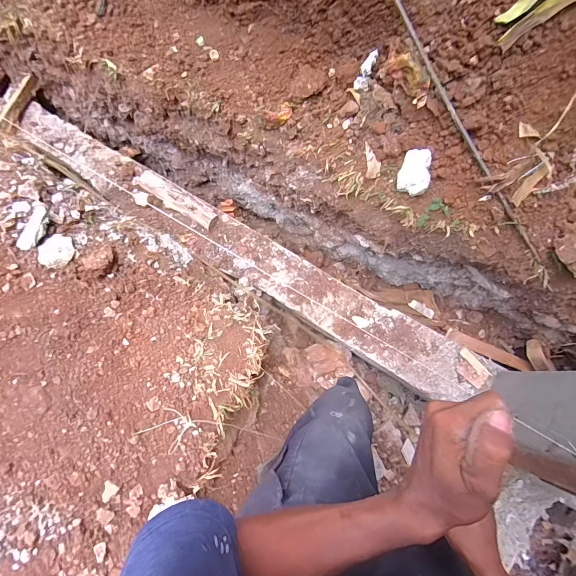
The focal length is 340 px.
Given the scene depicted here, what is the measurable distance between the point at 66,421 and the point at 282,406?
1.730ft

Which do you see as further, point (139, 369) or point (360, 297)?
point (360, 297)

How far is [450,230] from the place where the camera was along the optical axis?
30.81 inches

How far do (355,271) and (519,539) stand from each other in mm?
819

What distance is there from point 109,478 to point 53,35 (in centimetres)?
116.8

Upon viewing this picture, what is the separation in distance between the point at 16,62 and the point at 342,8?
1.08 metres

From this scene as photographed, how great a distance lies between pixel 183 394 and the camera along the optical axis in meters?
0.74

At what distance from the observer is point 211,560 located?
0.673 ft

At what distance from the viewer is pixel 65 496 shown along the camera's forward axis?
2.211 ft

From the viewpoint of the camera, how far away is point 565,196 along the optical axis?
68.7 centimetres

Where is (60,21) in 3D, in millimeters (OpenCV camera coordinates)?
(-629, -735, 929)

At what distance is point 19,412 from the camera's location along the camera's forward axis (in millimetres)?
668

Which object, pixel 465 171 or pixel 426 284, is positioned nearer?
pixel 465 171

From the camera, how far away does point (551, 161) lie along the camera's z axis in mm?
691

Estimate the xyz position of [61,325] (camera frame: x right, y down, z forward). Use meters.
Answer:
(-0.480, 0.080, 0.714)

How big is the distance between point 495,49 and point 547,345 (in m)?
0.80

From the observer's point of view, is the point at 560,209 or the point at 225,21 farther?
the point at 225,21

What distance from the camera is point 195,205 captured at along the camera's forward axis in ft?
3.37

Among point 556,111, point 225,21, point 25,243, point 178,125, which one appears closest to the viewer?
point 556,111

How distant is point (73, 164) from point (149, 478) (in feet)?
3.21

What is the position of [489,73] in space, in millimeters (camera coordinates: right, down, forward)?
(417, -445, 697)

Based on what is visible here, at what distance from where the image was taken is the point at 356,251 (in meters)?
1.09

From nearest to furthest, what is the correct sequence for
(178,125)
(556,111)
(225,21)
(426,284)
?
(556,111) → (225,21) → (178,125) → (426,284)
